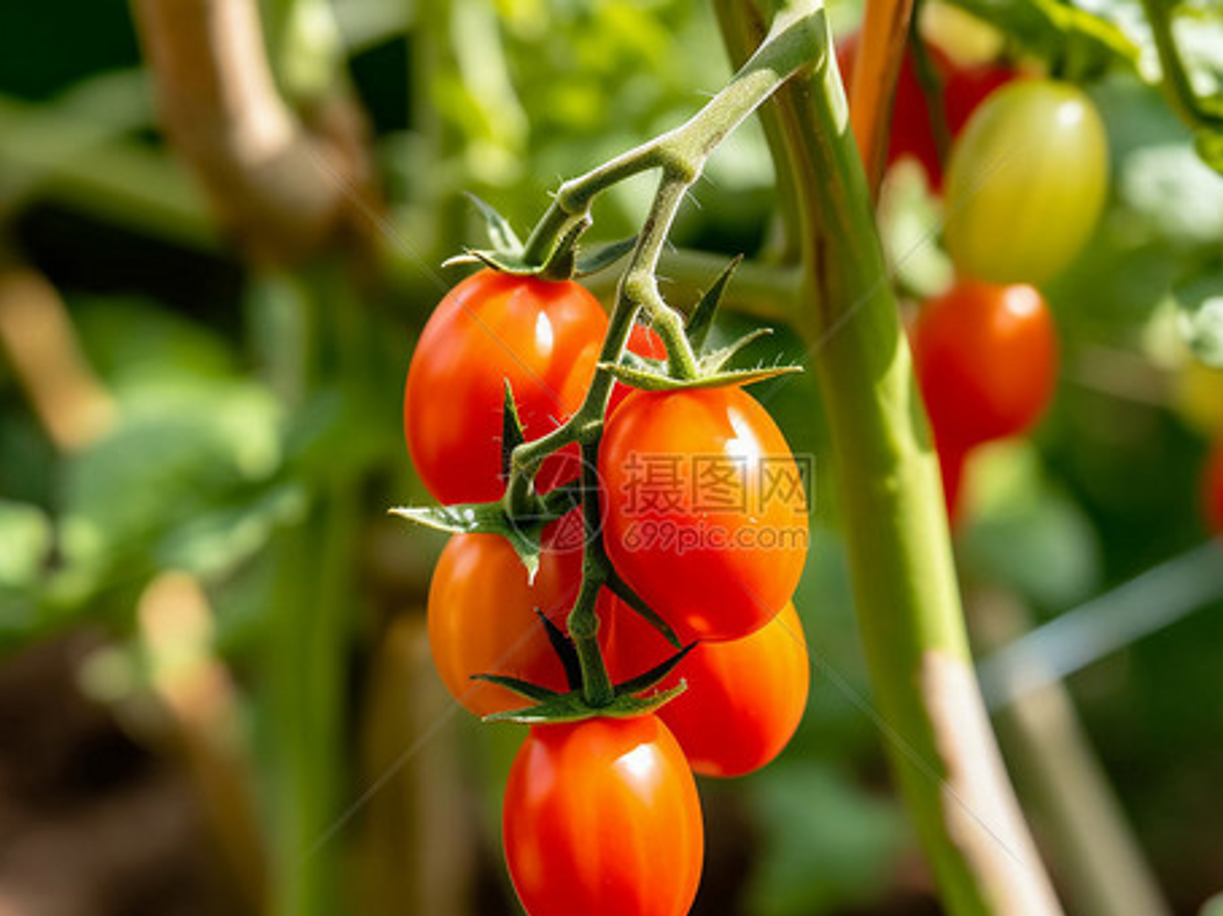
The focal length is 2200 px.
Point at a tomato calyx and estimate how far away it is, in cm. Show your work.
Location: (575, 693)
Endpoints: (472, 677), (685, 682)
Apparent size = √((685 - 472)² + (682 - 677)²) = 213 px
Real size ≈ 3.0 cm
Distance = focal length · real size / apparent size = 2200 · 3.0 / 213 = 31.0 cm
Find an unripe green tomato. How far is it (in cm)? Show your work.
Location: (1025, 184)
Endpoints: (989, 281), (1062, 84)
Apparent size = √((1062 - 989)² + (281 - 84)²) = 210 px
Real size ≈ 3.6 cm
Distance = focal length · real size / apparent size = 2200 · 3.6 / 210 = 37.7 cm
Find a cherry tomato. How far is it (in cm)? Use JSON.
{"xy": [604, 836], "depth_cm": 31.2}
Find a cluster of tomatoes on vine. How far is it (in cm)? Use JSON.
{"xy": [647, 556], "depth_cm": 29.9}
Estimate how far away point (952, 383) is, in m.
0.40
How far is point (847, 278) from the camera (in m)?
0.34
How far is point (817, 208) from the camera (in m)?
0.33
